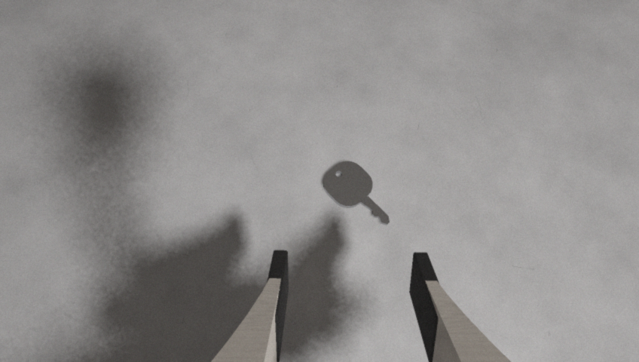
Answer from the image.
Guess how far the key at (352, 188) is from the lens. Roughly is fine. It's 0.27 m away.
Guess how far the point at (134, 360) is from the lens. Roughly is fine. It's 0.22 m away.
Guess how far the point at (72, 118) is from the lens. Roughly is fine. It's 0.28 m away.
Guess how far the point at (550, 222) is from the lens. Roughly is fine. It's 0.27 m away.
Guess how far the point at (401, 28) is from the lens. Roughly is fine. It's 0.33 m away.
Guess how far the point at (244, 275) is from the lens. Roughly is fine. It's 0.24 m away.
